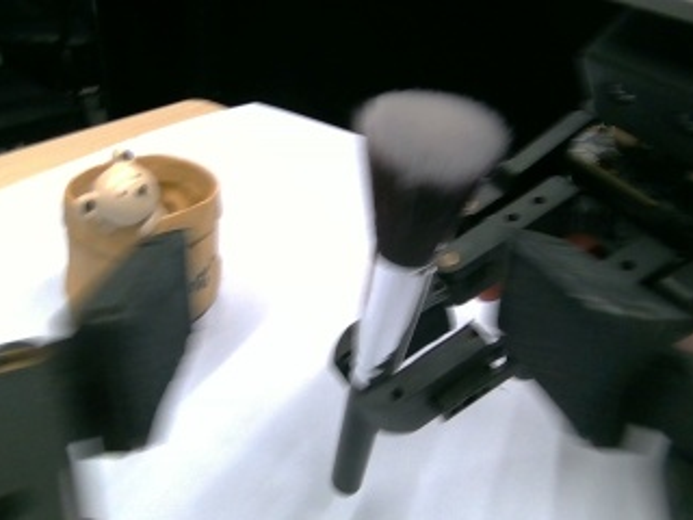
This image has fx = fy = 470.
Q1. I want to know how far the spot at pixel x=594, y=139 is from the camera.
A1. 16 centimeters.

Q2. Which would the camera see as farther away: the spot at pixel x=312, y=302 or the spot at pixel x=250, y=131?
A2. The spot at pixel x=250, y=131.

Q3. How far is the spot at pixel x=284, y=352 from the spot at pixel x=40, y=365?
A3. 20 centimeters.

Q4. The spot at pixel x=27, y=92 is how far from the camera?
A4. 109 centimeters.

